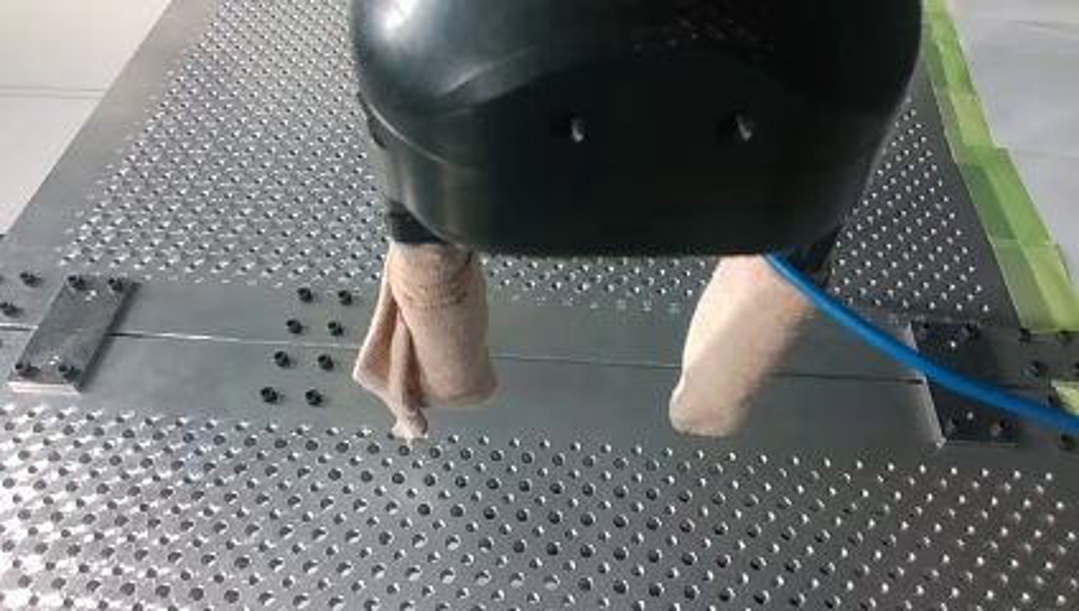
Question: Need the small bolted plate at 54,365's length. Answer in cm. Tell me briefly.
Answer: around 9.8 centimetres

Question: camera to the small bolted plate at 54,365 distance pls
Answer in cm. Answer in a sentence.
Answer: The small bolted plate at 54,365 sits about 53.2 centimetres away.

